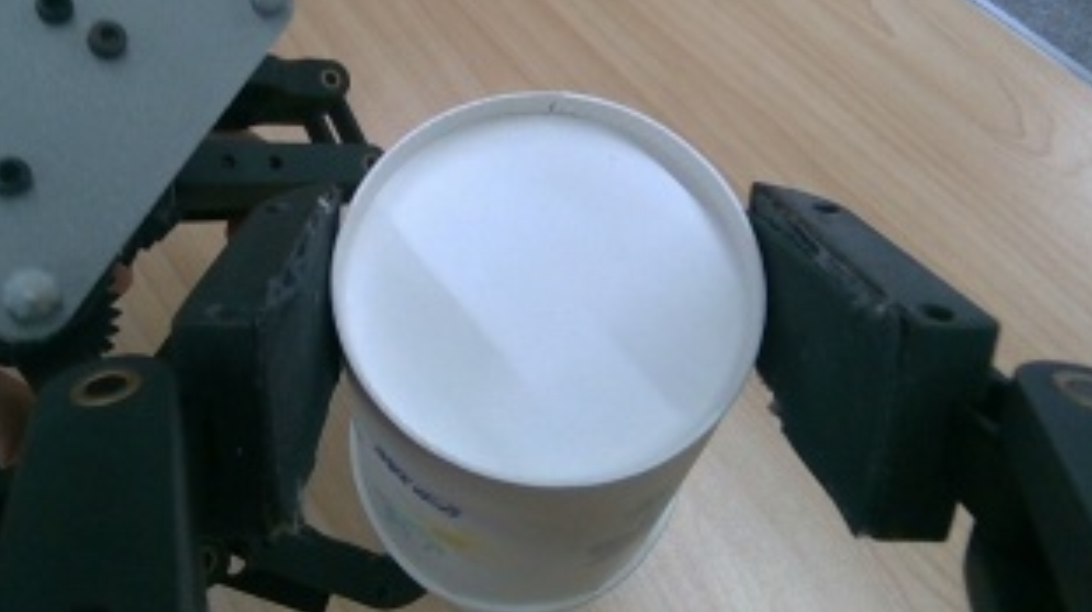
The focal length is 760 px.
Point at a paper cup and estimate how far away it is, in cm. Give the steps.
Pixel: (551, 274)
Opposite edges: (344, 353), (754, 353)
Size in pixels = 754 − 344 = 410 px
True size ≈ 4.4 cm
Distance = focal length × true size / size in pixels = 760 × 4.4 / 410 = 8.2 cm
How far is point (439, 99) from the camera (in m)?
0.342
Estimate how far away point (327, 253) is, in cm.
9.0
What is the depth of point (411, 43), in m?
0.358
